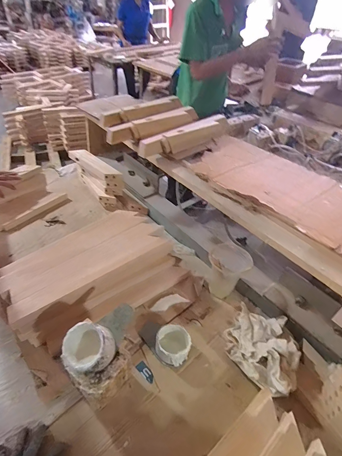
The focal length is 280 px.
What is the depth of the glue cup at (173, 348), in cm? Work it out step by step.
Edge pixels: (174, 324), (174, 367)
Physical size: about 10.6 cm
Size in the image = 367 - 324 = 43 px
Depth = focal length * physical size / size in the image = 280 * 10.6 / 43 = 69.0 cm
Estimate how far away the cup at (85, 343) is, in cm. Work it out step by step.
Edge pixels: (61, 347), (116, 347)
Physical size: about 10.7 cm
Size in the image = 116 - 61 = 55 px
Depth = focal length * physical size / size in the image = 280 * 10.7 / 55 = 54.5 cm
